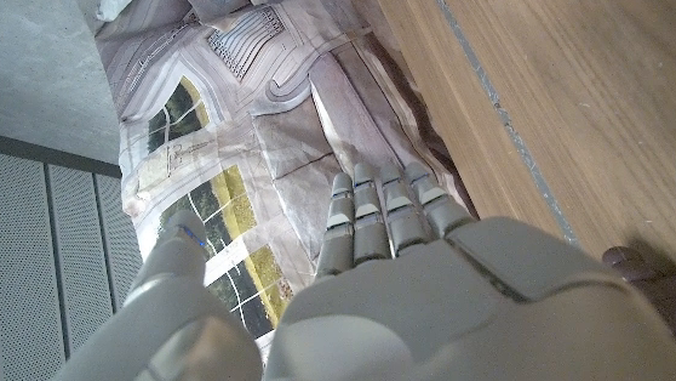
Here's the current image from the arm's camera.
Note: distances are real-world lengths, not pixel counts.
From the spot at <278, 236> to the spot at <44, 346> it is 42 in.
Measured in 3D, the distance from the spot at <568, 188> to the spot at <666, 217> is 3 in.
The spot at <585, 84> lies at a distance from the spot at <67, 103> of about 60 in.
